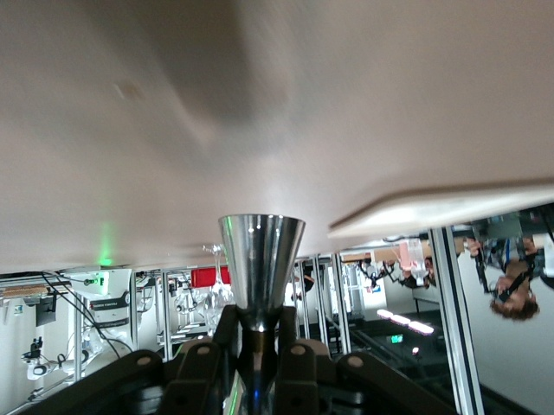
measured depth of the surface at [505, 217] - 69.2 cm
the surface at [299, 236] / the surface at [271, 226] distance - 1.7 cm
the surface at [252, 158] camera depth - 19.6 cm
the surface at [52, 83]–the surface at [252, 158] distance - 10.6 cm
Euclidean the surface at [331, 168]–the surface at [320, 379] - 15.2 cm
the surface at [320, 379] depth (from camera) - 10.8 cm
